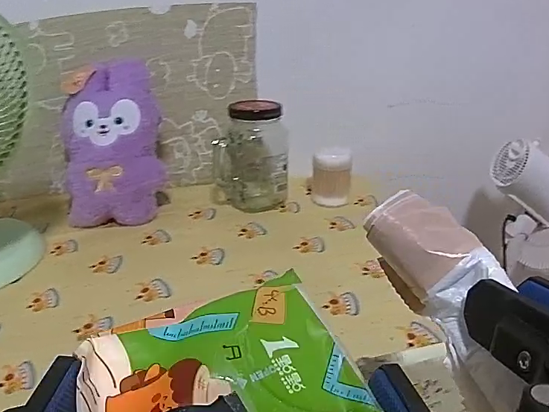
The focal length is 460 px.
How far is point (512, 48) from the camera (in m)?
0.685
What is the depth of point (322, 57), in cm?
65.4
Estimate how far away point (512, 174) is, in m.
0.630
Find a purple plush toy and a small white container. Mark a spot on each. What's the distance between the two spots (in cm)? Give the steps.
Purple plush toy: at (109, 118), depth ~ 56.6 cm
Small white container: at (333, 162), depth ~ 60.8 cm
Gap across the image ~ 30.1 cm
Depth gap = 60.8 - 56.6 = 4.2 cm
Distance = sqrt(gap across the image**2 + depth gap**2) = sqrt(30.1**2 + 4.2**2) = 30.4 cm
